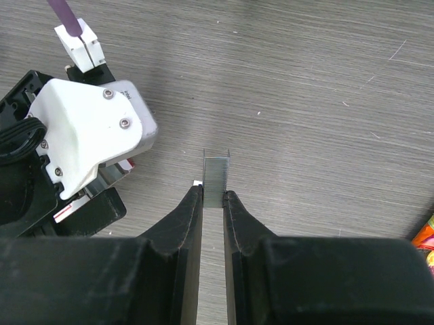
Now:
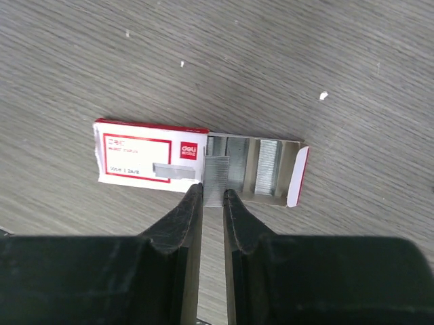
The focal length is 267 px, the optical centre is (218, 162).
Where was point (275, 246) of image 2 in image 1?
on the gripper
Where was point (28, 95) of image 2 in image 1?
out of view
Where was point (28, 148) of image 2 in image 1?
out of view
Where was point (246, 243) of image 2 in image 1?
on the gripper
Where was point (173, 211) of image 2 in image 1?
on the gripper
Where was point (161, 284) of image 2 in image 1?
on the gripper
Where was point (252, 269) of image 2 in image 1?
on the gripper
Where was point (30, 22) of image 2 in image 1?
out of view
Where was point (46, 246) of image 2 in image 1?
on the gripper
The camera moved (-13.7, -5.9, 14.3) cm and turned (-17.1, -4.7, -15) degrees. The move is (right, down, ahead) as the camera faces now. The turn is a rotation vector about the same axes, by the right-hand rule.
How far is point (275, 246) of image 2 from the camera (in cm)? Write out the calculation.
Match in image 1: it moves with the camera, so can't triangulate
Estimated depth ~ 3.5 cm
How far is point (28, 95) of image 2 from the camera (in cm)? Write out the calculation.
Match in image 1: out of view, so can't triangulate
Estimated depth ~ 16.7 cm
